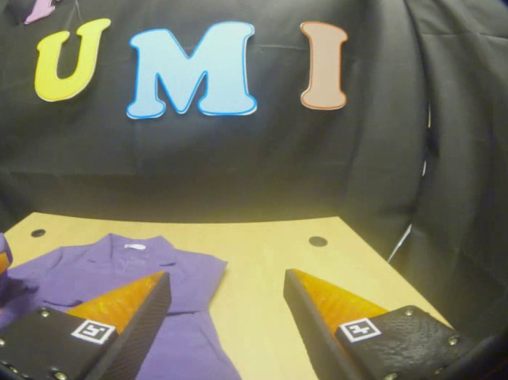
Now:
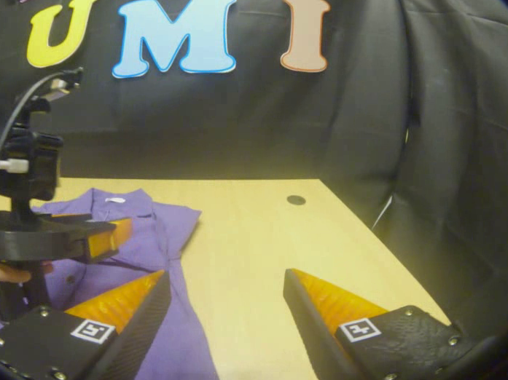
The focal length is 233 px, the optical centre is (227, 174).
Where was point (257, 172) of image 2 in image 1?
[278, 212]
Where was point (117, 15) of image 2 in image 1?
[129, 47]
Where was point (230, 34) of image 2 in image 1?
[250, 72]
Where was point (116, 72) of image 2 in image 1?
[130, 112]
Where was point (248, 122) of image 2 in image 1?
[270, 164]
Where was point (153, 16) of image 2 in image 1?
[167, 49]
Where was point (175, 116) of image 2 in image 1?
[194, 159]
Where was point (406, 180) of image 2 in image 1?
[424, 213]
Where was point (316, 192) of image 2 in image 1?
[337, 231]
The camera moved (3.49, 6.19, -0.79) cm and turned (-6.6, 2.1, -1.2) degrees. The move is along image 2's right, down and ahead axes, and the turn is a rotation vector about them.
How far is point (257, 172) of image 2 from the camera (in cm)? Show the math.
In image 1: (278, 212)
Lens distortion: too large to triangulate
Depth ≈ 69.5 cm
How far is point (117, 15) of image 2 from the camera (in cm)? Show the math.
In image 1: (129, 47)
Lens distortion: too large to triangulate
Depth ≈ 46.4 cm
